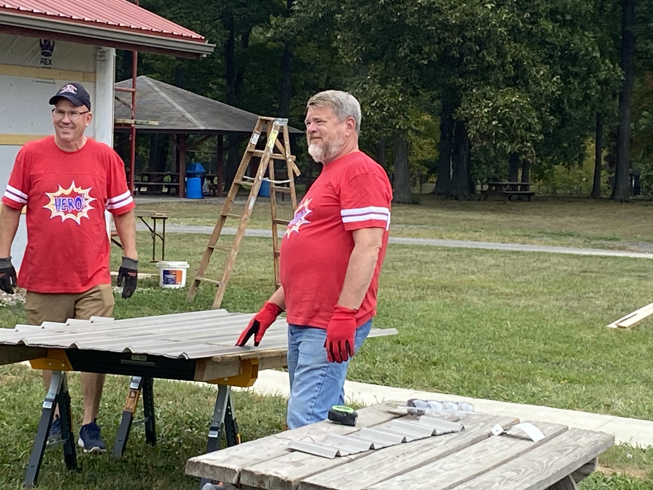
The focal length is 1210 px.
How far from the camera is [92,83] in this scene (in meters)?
15.2

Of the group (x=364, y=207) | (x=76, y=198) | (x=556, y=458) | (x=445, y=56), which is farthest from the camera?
(x=445, y=56)

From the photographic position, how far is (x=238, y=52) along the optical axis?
56.4 meters

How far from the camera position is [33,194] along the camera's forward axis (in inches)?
260

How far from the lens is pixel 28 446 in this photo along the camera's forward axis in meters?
6.74

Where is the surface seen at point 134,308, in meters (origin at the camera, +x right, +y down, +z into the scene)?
(-2.07, 0.68, 12.99)

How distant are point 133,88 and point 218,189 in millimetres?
24946

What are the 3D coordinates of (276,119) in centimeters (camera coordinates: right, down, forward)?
(-58, -144, 1398)

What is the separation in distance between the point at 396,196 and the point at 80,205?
38.7 metres

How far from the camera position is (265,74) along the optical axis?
186 ft

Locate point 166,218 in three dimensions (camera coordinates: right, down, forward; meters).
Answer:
(-2.72, -0.46, 20.65)

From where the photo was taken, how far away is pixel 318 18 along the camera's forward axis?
45520 millimetres

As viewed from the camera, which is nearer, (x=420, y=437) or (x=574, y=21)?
(x=420, y=437)

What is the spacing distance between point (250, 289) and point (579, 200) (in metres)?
36.8

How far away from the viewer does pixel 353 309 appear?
4.97 meters

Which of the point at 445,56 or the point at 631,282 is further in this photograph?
the point at 445,56

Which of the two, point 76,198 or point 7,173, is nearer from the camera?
point 76,198

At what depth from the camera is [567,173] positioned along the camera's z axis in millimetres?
77841

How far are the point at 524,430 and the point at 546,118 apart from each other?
39479 millimetres

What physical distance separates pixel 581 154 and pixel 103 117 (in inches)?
1994

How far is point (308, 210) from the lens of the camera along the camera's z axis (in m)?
5.22

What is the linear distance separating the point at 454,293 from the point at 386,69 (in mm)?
27383

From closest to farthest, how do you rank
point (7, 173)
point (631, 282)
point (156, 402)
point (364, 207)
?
point (364, 207)
point (156, 402)
point (7, 173)
point (631, 282)
